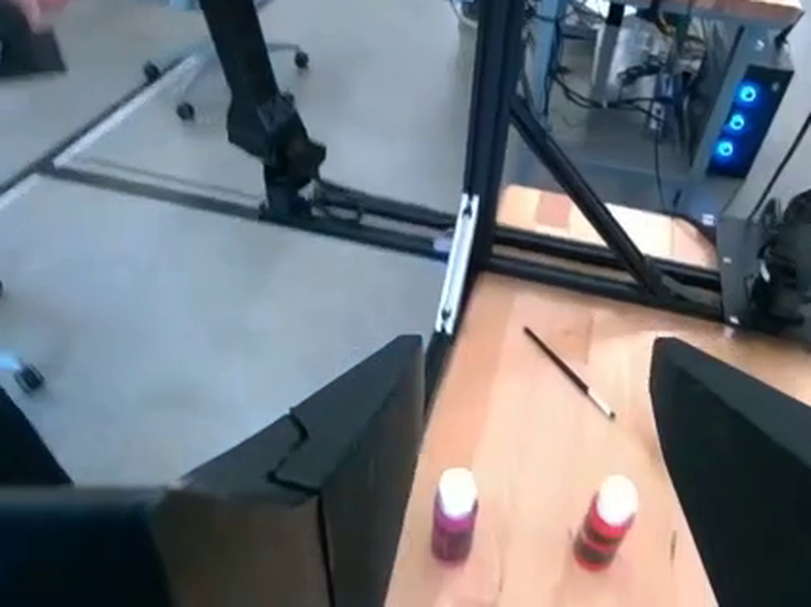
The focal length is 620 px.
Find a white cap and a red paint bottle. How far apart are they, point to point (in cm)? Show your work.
White cap: pixel (457, 483), depth: about 44.7 cm
Red paint bottle: pixel (614, 504), depth: about 45.0 cm
Offset in the image plane: about 11.5 cm
Depth offset = 45.0 - 44.7 = 0.3 cm
Total distance = sqrt(offset in the image plane^2 + depth offset^2) = sqrt(11.5^2 + 0.3^2) = 11.5 cm
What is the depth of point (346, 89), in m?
2.77
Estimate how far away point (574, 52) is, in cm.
294.4
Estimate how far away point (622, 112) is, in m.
2.33
